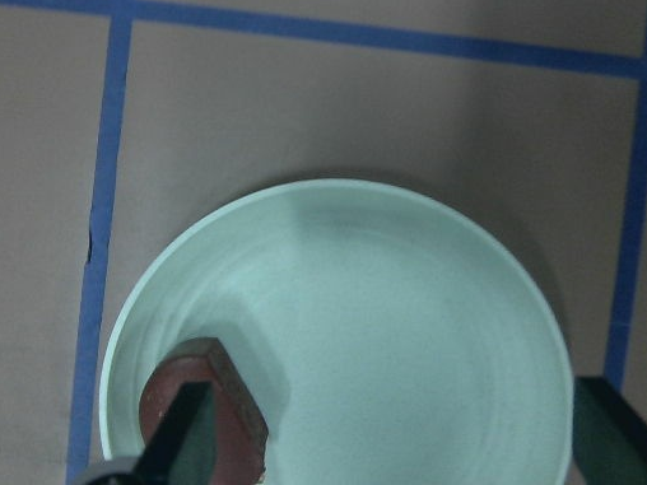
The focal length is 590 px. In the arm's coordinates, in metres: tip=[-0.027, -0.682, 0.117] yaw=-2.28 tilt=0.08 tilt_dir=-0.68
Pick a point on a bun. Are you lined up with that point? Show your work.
Bun: pixel (238, 429)
Going straight down, the gripper lands at: (371, 301)
Gap right in the image ~ -0.055 m
Gap up in the image ~ -0.043 m
Image right, in the arm's axes = (cos(yaw), sin(yaw)) = (cos(-2.28), sin(-2.28)) = (-0.651, -0.759)
Image up, in the arm's axes = (-sin(yaw), cos(yaw)) = (0.759, -0.651)
Move = gap right * image right + gap up * image up = -0.055 * (-0.651, -0.759) + (-0.043) * (0.759, -0.651) = (0.003, 0.070) m
Goal = tip + move = (-0.027, -0.682) + (0.003, 0.070) = (-0.024, -0.612) m
Distance to move = sqrt(0.003**2 + 0.070**2) = 0.070 m
Lined up (within 0.02 m)? 0.070 >= 0.02, so no
